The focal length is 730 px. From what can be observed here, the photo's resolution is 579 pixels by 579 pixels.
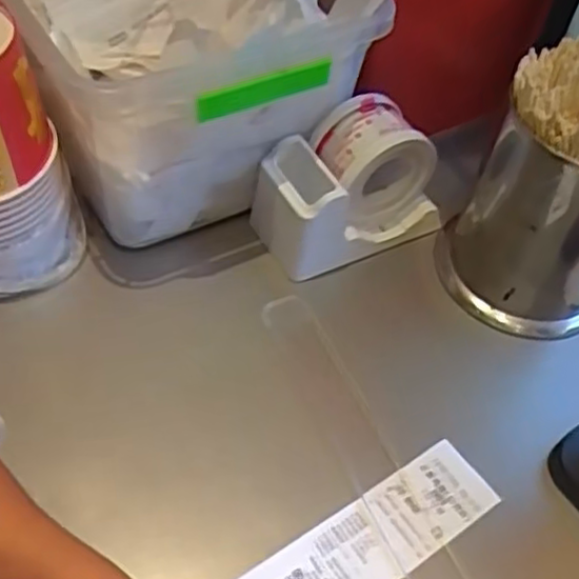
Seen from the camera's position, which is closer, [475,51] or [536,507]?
[536,507]

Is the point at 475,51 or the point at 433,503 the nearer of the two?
the point at 433,503

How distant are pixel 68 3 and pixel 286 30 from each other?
7.72 inches

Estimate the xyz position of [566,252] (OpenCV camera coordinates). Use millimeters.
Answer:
(204, -28, 537)

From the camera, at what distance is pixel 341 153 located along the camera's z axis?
1.881ft

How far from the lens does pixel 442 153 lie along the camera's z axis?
711 mm

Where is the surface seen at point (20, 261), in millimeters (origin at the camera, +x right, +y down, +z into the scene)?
(-204, -21, 545)

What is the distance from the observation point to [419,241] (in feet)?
2.090

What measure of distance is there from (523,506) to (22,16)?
0.515 metres

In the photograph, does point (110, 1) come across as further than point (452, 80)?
No

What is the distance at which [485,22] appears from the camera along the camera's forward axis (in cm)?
68.9

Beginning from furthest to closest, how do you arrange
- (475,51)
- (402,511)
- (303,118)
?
(475,51) → (303,118) → (402,511)

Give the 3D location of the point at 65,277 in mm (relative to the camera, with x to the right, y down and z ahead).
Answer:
(-178, -10, 574)

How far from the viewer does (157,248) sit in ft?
2.004

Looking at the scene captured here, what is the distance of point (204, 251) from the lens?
2.012 ft

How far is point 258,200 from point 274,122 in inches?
3.09

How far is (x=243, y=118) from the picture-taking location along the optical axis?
1.776 feet

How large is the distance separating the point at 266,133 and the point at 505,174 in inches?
7.28

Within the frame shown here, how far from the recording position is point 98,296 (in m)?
0.584

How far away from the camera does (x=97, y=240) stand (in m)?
0.607

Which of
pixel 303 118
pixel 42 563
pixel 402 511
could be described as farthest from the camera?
pixel 303 118

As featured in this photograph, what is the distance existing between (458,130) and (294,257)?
23.7cm

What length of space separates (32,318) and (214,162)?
192 millimetres
